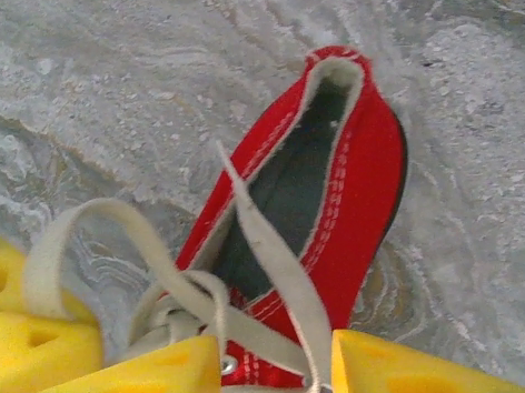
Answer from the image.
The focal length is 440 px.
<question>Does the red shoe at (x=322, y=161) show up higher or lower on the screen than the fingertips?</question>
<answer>In the photo, the red shoe at (x=322, y=161) appears higher than the fingertips.</answer>
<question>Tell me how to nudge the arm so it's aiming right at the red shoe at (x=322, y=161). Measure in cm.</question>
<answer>Before approaching the red shoe at (x=322, y=161), the arm must first move 1.5 cm right and 2.3 cm up.</answer>
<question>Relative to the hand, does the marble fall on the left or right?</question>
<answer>With respect to the fingers, the marble is located on the left.</answer>
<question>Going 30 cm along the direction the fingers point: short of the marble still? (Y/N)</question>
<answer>N</answer>
